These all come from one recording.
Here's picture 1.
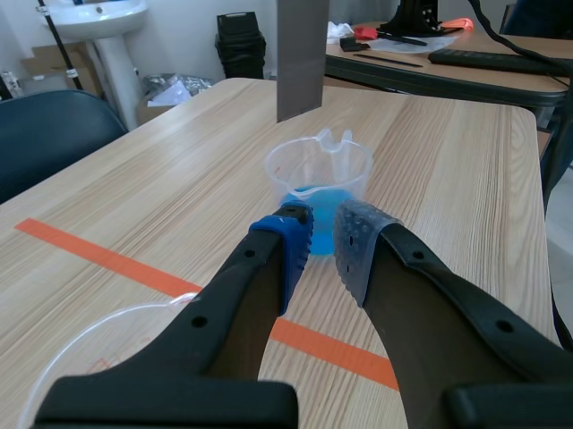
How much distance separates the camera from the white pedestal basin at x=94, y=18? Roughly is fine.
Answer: Roughly 1930 mm from the viewpoint.
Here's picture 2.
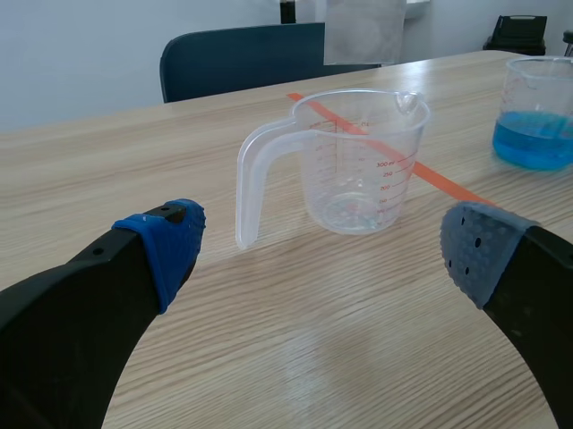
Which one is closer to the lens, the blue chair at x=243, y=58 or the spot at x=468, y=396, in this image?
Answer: The spot at x=468, y=396 sits closer.
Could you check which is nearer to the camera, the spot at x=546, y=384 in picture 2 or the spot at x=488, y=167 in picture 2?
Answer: Closer: the spot at x=546, y=384 in picture 2
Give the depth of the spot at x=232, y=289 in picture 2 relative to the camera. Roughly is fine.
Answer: Around 232 mm.
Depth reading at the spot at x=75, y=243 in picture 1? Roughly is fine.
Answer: About 375 mm.
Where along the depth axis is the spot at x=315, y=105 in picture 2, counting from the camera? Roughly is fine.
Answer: Somewhere near 262 mm.
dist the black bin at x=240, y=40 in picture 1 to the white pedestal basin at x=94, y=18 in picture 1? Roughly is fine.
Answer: It's about 840 mm.
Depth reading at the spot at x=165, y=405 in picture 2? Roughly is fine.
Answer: Approximately 172 mm.
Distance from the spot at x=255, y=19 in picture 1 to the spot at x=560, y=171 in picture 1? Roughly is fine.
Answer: ~2230 mm
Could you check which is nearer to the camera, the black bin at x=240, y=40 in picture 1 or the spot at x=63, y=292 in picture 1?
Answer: The spot at x=63, y=292 in picture 1 is the nearer one.
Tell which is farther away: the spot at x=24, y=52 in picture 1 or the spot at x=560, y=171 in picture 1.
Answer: Looks like the spot at x=24, y=52 in picture 1.
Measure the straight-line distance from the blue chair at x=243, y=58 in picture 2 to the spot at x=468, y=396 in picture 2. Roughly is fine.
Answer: Around 659 mm.
